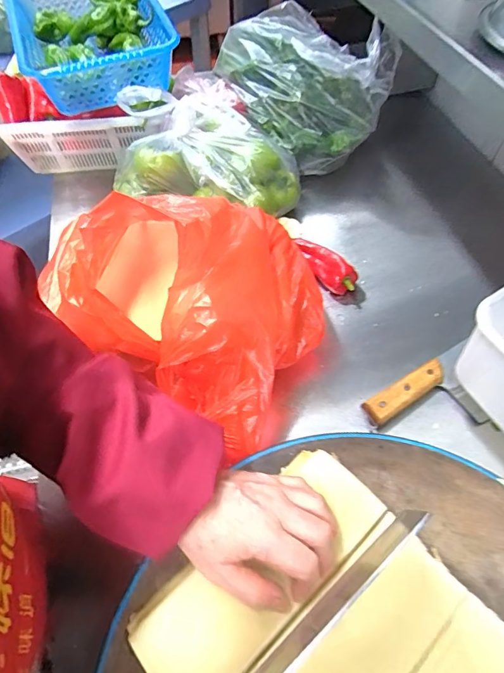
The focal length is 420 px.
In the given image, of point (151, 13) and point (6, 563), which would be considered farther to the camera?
point (151, 13)

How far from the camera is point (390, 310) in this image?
560 mm

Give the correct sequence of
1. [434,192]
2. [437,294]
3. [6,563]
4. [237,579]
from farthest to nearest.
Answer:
[434,192] > [437,294] > [237,579] > [6,563]

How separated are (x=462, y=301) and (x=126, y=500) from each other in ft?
1.55

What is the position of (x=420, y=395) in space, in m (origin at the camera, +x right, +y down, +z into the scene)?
(0.190, 0.066, 0.467)

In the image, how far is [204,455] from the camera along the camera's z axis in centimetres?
29.8

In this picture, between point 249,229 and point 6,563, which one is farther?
point 249,229

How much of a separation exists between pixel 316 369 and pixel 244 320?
14.6 cm

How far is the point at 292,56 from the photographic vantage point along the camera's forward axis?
2.158ft

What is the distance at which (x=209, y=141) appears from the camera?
63.2 cm

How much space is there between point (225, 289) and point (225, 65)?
0.57m

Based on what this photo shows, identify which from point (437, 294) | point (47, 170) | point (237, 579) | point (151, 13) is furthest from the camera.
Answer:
point (47, 170)

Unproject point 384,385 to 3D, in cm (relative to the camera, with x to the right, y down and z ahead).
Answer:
(15.5, 5.8, 48.8)

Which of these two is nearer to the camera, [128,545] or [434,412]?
[128,545]

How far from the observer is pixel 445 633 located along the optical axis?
28.4 centimetres

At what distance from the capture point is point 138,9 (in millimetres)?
673

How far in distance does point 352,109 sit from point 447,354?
0.42m

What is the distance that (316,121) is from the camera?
0.67 meters

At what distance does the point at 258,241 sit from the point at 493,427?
0.34m

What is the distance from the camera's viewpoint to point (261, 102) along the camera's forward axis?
667mm

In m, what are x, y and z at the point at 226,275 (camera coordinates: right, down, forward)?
(-0.025, -0.061, 0.422)

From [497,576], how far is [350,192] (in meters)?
0.60

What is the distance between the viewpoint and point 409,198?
0.72 metres
